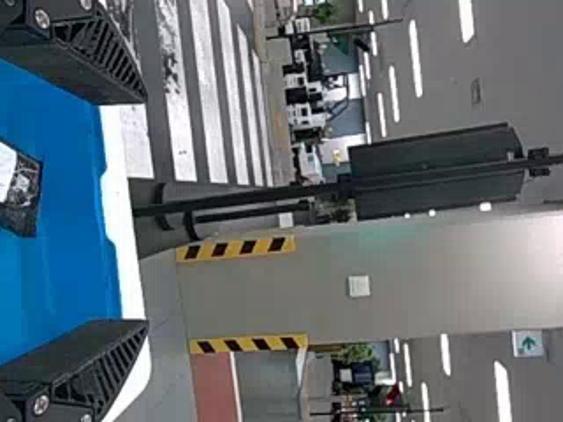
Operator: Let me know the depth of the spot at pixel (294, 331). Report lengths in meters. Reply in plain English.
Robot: The spot at pixel (294, 331) lies at roughly 2.45 m from the camera.
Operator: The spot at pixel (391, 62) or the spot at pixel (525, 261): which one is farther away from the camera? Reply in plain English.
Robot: Of the two, the spot at pixel (391, 62) and the spot at pixel (525, 261), the farther is the spot at pixel (391, 62).
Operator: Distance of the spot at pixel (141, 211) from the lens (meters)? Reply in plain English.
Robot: The spot at pixel (141, 211) sits 1.75 m from the camera.
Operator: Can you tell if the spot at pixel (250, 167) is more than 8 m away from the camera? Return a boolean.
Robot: False
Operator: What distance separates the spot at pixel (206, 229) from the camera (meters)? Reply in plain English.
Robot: From the look of it, the spot at pixel (206, 229) is 3.18 m from the camera.
